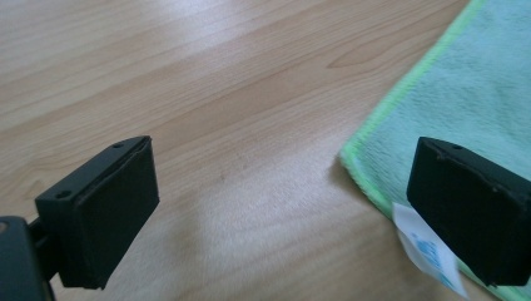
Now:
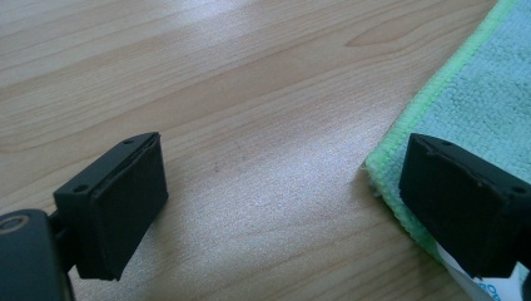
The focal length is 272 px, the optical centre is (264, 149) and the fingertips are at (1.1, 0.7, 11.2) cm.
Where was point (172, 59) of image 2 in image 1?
[180, 85]
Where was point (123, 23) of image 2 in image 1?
[137, 55]
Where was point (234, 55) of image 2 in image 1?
[233, 80]
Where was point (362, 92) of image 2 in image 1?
[342, 107]
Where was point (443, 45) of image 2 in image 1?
[411, 63]
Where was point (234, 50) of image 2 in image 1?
[233, 75]
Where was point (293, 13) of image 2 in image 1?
[282, 41]
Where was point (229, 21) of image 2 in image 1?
[228, 50]
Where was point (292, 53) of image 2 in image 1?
[282, 76]
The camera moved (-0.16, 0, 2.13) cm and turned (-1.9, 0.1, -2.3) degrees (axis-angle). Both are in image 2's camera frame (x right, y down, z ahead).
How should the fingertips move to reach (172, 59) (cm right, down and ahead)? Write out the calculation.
In image 1: (180, 85)
Lens distortion: small
Corrected for the turn = (180, 85) rotated by (1.9, -0.1, 2.3) degrees = (182, 72)
Shift in y = 72 - 59 = 13 px
Pixels from centre = 72 - 149 = -77 px
Depth = (focal length * move down - pixels from centre * move ahead) / shift = (272 * 0 - (-77) * 2.13) / 13 = (0 - (-164.01)) / 13 = 164.01 / 13 = 12.6 cm
Right of the camera = (x - centre x) * depth / focal length = (172 - 264) * 12.6 / 272 = -4.3 cm
Down from the camera = (y - centre y) * depth / focal length = (59 - 149) * 12.6 / 272 = -4.2 cm
Offset = (right, down, depth) - fingertips = (-4.3, -4.2, 12.6) - (1.1, 0.7, 11.2) = (-5.4, -4.9, 1.4) cm
Is that point where the fingertips would close? no
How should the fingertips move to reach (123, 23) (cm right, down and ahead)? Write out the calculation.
In image 1: (137, 55)
Lens distortion: small
Corrected for the turn = (137, 55) rotated by (1.9, -0.1, 2.3) degrees = (139, 40)
Shift in y = 40 - 23 = 17 px
Pixels from centre = 40 - 149 = -109 px
Depth = (focal length * move down - pixels from centre * move ahead) / shift = (272 * 0 - (-109) * 2.13) / 17 = (0 - (-232.17)) / 17 = 232.17 / 17 = 13.7 cm
Right of the camera = (x - centre x) * depth / focal length = (123 - 264) * 13.7 / 272 = -7.1 cm
Down from the camera = (y - centre y) * depth / focal length = (23 - 149) * 13.7 / 272 = -6.3 cm
Offset = (right, down, depth) - fingertips = (-7.1, -6.3, 13.7) - (1.1, 0.7, 11.2) = (-8.2, -7.0, 2.5) cm
Is that point where the fingertips would close? no
